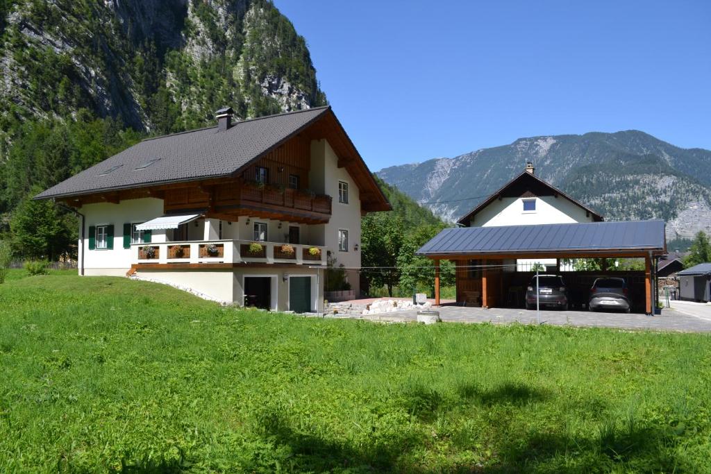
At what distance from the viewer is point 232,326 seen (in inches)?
585

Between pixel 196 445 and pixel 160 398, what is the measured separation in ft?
6.46

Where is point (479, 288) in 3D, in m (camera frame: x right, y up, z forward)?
(6.32, -2.62, 29.02)

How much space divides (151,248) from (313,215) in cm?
879

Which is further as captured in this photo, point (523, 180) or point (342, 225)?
point (523, 180)

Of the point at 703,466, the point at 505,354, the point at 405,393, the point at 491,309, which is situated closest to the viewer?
the point at 703,466

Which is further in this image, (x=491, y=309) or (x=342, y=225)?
(x=342, y=225)

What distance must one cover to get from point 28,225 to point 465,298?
38.7 m

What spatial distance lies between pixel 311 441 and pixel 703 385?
6.43 meters

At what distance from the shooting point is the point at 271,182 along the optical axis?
30000mm

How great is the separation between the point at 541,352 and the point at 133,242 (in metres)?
23.0

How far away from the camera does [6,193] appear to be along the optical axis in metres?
79.8

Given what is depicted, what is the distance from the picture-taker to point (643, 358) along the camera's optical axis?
445 inches

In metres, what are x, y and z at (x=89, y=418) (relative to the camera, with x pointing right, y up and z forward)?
(-3.26, -2.23, 6.97)

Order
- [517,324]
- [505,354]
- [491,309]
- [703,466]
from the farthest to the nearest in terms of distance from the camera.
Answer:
[491,309] > [517,324] > [505,354] > [703,466]

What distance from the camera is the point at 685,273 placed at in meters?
46.6

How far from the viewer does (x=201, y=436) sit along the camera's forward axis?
651 cm

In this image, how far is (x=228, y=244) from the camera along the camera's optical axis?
23.8 meters

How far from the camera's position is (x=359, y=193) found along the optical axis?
3700cm

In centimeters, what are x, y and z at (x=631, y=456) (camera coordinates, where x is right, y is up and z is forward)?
(299, -238, 615)

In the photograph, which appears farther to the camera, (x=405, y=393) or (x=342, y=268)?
(x=342, y=268)

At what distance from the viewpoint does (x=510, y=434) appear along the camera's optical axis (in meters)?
7.00

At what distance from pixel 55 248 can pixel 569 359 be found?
4941 centimetres
